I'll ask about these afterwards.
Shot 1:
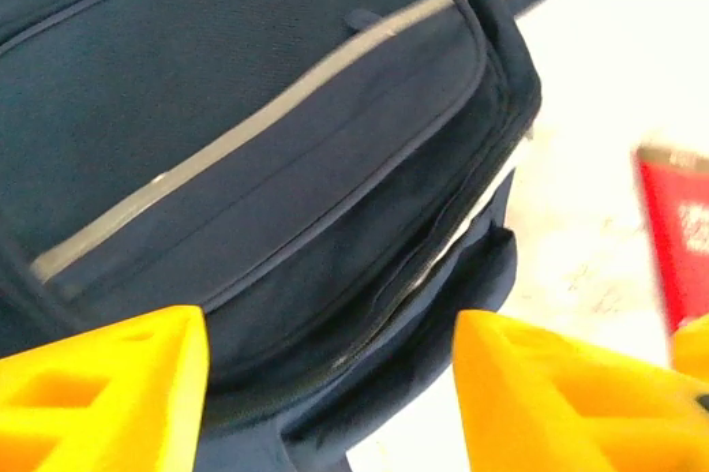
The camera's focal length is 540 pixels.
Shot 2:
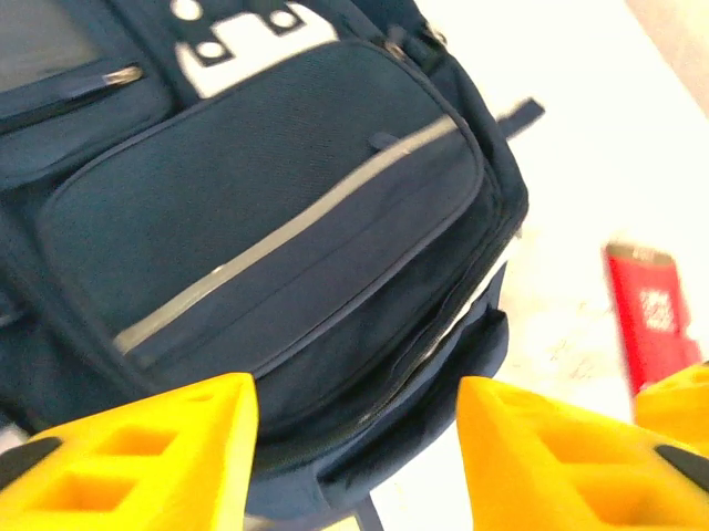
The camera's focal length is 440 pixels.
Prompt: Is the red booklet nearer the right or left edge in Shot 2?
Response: right

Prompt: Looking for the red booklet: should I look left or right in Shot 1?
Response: right

